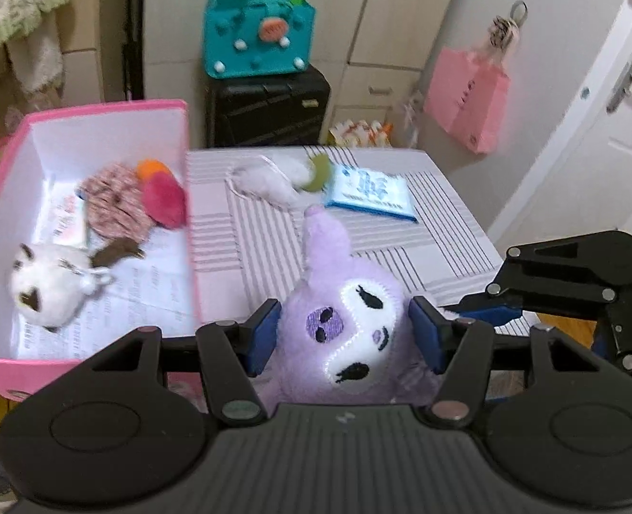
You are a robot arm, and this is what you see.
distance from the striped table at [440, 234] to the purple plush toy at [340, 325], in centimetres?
The distance separating the striped table at [440, 234] and the purple plush toy at [340, 325] is roughly 37.4cm.
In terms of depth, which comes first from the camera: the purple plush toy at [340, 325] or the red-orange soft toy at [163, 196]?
Looking at the purple plush toy at [340, 325] and the red-orange soft toy at [163, 196], the camera sits closer to the purple plush toy.
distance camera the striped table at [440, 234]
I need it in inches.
Looking through the camera, the striped table at [440, 234] is about 18.5in away.
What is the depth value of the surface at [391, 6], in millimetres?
The surface at [391, 6] sits 982mm from the camera.
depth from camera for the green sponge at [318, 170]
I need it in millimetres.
Along the camera's viewing axis, the green sponge at [318, 170] is 442mm out.
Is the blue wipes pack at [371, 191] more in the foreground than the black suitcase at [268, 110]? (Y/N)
Y.
